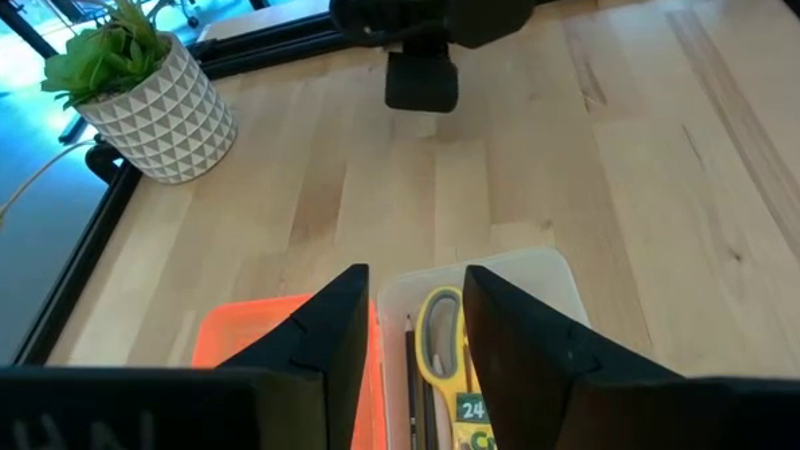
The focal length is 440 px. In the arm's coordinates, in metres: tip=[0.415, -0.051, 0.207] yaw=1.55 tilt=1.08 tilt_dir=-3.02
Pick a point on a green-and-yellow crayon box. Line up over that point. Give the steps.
Green-and-yellow crayon box: at (473, 422)
Going straight down, the gripper lands: below the image
Gap right in the image ≈ -0.004 m
Gap up in the image ≈ 0.012 m
Image right, in the arm's axes = (cos(yaw), sin(yaw)) = (cos(1.55), sin(1.55)) = (0.021, 1.000)
Image up, in the arm's axes = (-sin(yaw), cos(yaw)) = (-1.000, 0.021)
Move = gap right × image right + gap up × image up = -0.004 × (0.021, 1.000) + 0.012 × (-1.000, 0.021) = (-0.012, -0.004) m
Target = tip + move = (0.415, -0.051) + (-0.012, -0.004) = (0.403, -0.055) m
Length of the move = √((-0.012)² + (-0.004)²) = 0.013 m
Lined up to begin with (within 0.02 m)? 0.013 < 0.02, so yes
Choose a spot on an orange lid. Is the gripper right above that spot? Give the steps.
Orange lid: at (235, 329)
Going straight down, the gripper lands: below the image
Gap right in the image ≈ -0.177 m
Gap up in the image ≈ 0.094 m
Image right, in the arm's axes = (cos(yaw), sin(yaw)) = (cos(1.55), sin(1.55)) = (0.021, 1.000)
Image up, in the arm's axes = (-sin(yaw), cos(yaw)) = (-1.000, 0.021)
Move = gap right × image right + gap up × image up = -0.177 × (0.021, 1.000) + 0.094 × (-1.000, 0.021) = (-0.098, -0.175) m
Target = tip + move = (0.415, -0.051) + (-0.098, -0.175) = (0.317, -0.226) m
Length of the move = √((-0.098)² + (-0.175)²) = 0.201 m
Lined up (within 0.02 m)? 0.201 ≥ 0.02, so no
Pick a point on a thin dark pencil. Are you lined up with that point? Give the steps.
Thin dark pencil: at (410, 368)
Going straight down, the gripper lands: below the image
Gap right in the image ≈ -0.045 m
Gap up in the image ≈ 0.057 m
Image right, in the arm's axes = (cos(yaw), sin(yaw)) = (cos(1.55), sin(1.55)) = (0.021, 1.000)
Image up, in the arm's axes = (-sin(yaw), cos(yaw)) = (-1.000, 0.021)
Move = gap right × image right + gap up × image up = -0.045 × (0.021, 1.000) + 0.057 × (-1.000, 0.021) = (-0.058, -0.044) m
Target = tip + move = (0.415, -0.051) + (-0.058, -0.044) = (0.357, -0.095) m
Length of the move = √((-0.058)² + (-0.044)²) = 0.073 m
Lined up (within 0.02 m)? 0.073 ≥ 0.02, so no
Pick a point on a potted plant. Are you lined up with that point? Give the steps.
Potted plant: at (144, 87)
Going straight down, the gripper lands: below the image
Gap right in the image ≈ -0.275 m
Gap up in the image ≈ 0.319 m
Image right, in the arm's axes = (cos(yaw), sin(yaw)) = (cos(1.55), sin(1.55)) = (0.021, 1.000)
Image up, in the arm's axes = (-sin(yaw), cos(yaw)) = (-1.000, 0.021)
Move = gap right × image right + gap up × image up = -0.275 × (0.021, 1.000) + 0.319 × (-1.000, 0.021) = (-0.325, -0.268) m
Target = tip + move = (0.415, -0.051) + (-0.325, -0.268) = (0.090, -0.319) m
Length of the move = √((-0.325)² + (-0.268)²) = 0.421 m
Lined up (within 0.02 m)? 0.421 ≥ 0.02, so no
